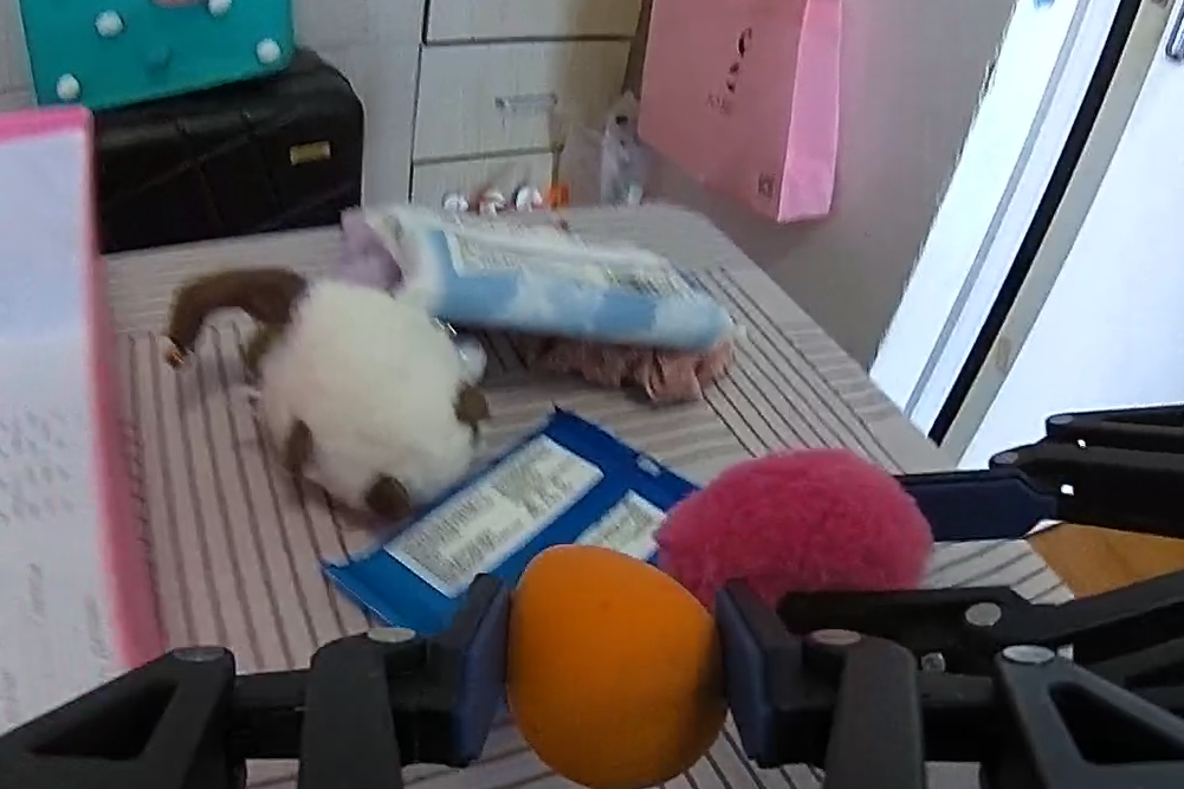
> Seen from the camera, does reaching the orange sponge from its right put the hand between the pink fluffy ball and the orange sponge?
yes
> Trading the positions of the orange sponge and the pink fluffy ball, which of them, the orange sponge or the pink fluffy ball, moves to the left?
the pink fluffy ball
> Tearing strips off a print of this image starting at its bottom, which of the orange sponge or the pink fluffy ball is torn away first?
the orange sponge
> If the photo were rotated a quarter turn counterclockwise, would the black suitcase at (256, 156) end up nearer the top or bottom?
bottom
